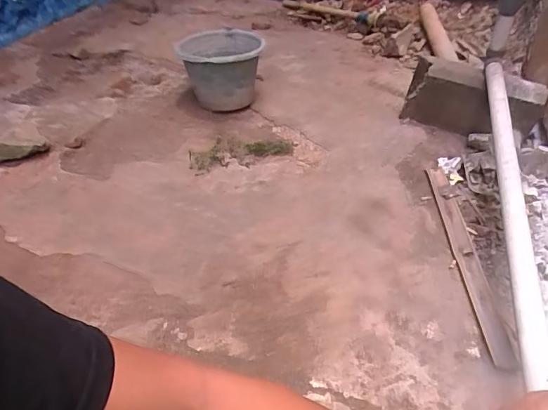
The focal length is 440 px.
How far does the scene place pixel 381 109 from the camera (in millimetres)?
1460

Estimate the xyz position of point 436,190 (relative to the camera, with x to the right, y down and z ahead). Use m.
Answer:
(0.443, -0.039, 1.190)

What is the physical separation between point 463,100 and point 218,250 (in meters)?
0.869

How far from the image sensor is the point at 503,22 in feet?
3.726

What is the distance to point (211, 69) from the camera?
1.195 metres

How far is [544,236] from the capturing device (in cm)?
106.2

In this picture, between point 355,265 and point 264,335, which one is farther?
point 355,265

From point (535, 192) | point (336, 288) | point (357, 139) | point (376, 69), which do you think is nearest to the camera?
point (336, 288)

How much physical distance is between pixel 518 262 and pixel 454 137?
2.229ft

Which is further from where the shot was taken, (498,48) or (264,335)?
(498,48)

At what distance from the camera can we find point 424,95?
1367 mm

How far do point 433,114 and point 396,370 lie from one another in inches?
35.26

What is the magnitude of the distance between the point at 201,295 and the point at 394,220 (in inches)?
20.02

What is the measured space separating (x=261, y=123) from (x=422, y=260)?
25.45 inches

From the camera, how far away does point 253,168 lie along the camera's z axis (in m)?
1.200

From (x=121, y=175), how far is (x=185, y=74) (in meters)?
0.523

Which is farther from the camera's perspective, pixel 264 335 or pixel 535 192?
pixel 535 192

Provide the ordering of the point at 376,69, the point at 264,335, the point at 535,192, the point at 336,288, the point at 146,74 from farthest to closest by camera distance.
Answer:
the point at 376,69, the point at 146,74, the point at 535,192, the point at 336,288, the point at 264,335

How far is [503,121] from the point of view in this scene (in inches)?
42.68

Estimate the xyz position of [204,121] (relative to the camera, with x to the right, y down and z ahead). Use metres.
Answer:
(-0.209, -0.249, 1.305)

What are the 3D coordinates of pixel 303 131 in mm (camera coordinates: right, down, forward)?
(91, -224, 1331)

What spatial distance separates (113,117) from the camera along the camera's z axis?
1303 millimetres

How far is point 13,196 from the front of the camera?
104.0 centimetres
